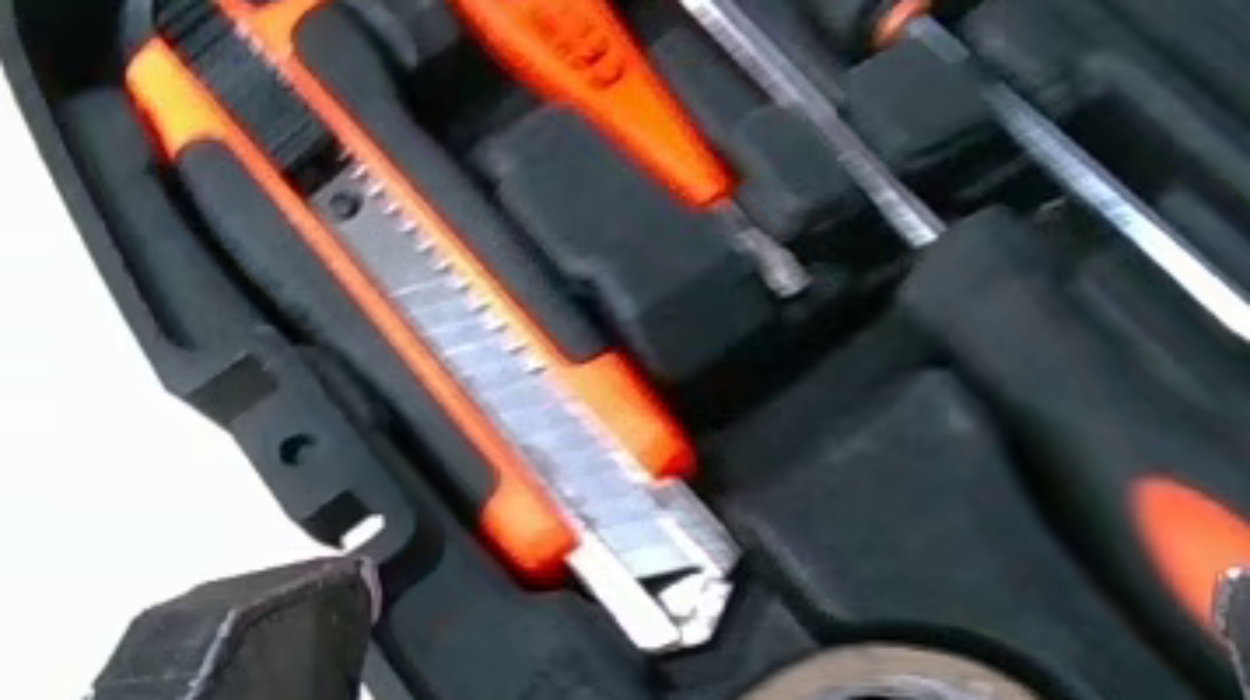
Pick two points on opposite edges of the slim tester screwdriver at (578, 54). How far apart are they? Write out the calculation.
True span ≈ 1.7 cm
Endpoints: (538, 92), (617, 18)
Span in the image = √((617 − 538)² + (92 − 18)²) = 108 px
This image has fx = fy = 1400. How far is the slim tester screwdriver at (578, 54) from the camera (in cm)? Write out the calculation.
Depth = focal length × true span ÷ span in the image = 1400 × 1.7 ÷ 108 = 22.0 cm
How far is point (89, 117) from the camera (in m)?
0.22
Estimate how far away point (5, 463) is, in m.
0.22
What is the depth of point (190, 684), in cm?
7.1
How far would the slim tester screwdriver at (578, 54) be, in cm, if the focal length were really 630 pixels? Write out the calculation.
Depth = focal length × true span ÷ span in the image = 630 × 1.7 ÷ 108 = 9.9 cm
